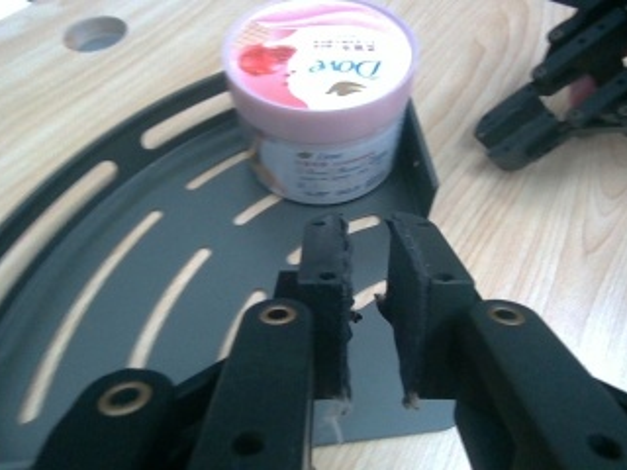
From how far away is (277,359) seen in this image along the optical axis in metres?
0.064

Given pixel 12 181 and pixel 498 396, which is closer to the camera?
pixel 498 396

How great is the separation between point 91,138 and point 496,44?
30.7 cm

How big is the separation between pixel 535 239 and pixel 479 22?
0.700 feet

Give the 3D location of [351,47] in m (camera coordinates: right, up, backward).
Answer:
(0.019, 0.092, -0.209)

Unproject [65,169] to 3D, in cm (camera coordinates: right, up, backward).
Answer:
(-12.4, 3.3, -21.6)

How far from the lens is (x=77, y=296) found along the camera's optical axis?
0.218m

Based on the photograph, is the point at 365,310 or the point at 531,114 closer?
the point at 365,310

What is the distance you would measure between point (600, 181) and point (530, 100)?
6.8cm

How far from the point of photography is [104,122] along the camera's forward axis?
0.290 meters

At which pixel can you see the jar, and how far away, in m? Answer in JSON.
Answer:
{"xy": [318, 69], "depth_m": 0.200}

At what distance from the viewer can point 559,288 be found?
0.700ft

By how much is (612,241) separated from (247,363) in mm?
240

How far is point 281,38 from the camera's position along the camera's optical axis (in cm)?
21.4

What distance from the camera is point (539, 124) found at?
0.227 metres

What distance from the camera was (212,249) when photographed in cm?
23.1

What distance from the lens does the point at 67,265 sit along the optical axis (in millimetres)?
227

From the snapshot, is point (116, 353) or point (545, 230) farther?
point (545, 230)
